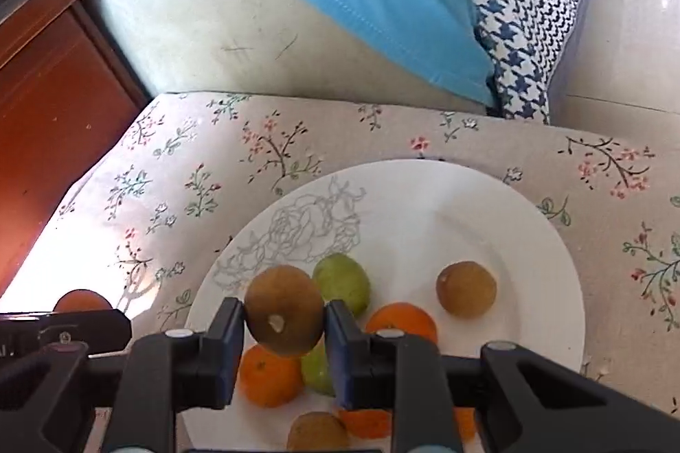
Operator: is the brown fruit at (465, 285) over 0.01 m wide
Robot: Yes.
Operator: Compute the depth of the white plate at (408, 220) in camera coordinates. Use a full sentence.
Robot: The distance between the lens and the white plate at (408, 220) is 27.5 cm.
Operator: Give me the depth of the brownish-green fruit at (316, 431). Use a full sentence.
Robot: The brownish-green fruit at (316, 431) is at a depth of 19.7 cm.
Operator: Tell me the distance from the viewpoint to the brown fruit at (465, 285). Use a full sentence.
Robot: The estimated depth of the brown fruit at (465, 285) from the camera is 21.2 cm.
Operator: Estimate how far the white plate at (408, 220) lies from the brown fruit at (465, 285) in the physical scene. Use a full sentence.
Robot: As the crow flies, the brown fruit at (465, 285) to the white plate at (408, 220) is 6.8 cm.
